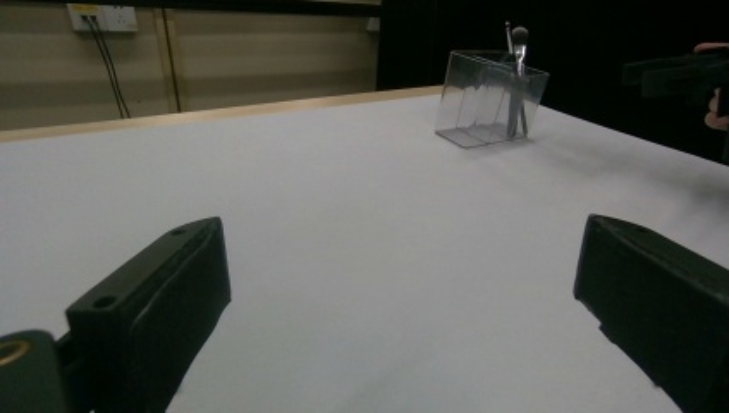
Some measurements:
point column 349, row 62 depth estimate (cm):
179.7
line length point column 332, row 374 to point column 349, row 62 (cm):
179.1
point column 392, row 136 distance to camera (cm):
45.5
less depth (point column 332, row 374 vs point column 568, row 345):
point column 332, row 374
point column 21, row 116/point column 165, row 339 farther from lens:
point column 21, row 116
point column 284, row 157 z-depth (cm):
37.5
